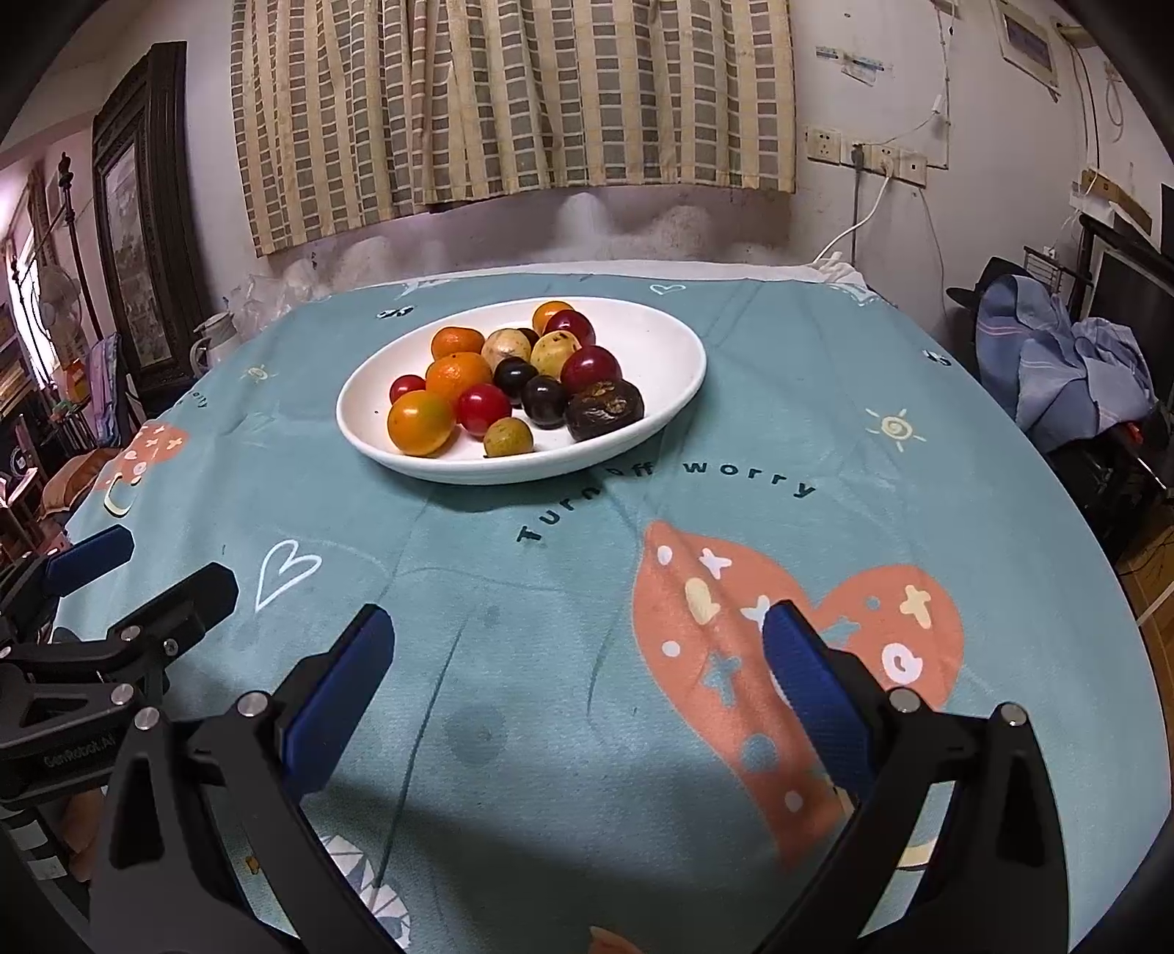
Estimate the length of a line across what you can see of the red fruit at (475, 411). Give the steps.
True size ≈ 3.1 cm
Edges: (460, 423), (502, 392)
Size in the image = √((502 − 460)² + (423 − 392)²) = 52 px
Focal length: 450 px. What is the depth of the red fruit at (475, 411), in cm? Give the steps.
Depth = focal length × true size ÷ size in the image = 450 × 3.1 ÷ 52 = 26.8 cm
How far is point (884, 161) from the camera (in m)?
0.696
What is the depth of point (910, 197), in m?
0.727
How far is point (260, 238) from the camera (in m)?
0.935
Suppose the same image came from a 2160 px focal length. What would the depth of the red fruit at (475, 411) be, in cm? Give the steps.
Depth = focal length × true size ÷ size in the image = 2160 × 3.1 ÷ 52 = 128.8 cm
